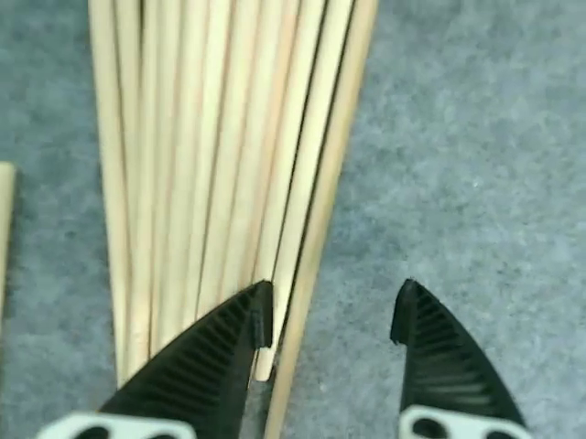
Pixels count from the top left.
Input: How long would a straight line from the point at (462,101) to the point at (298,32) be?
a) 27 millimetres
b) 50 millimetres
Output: b) 50 millimetres
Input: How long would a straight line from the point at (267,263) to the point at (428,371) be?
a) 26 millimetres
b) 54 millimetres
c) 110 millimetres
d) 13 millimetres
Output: b) 54 millimetres
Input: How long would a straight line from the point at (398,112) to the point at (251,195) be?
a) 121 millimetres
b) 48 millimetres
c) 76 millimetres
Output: b) 48 millimetres
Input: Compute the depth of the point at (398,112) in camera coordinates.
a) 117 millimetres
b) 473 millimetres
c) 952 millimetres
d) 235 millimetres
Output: a) 117 millimetres
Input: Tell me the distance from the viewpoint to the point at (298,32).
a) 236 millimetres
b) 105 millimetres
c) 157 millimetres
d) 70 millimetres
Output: b) 105 millimetres
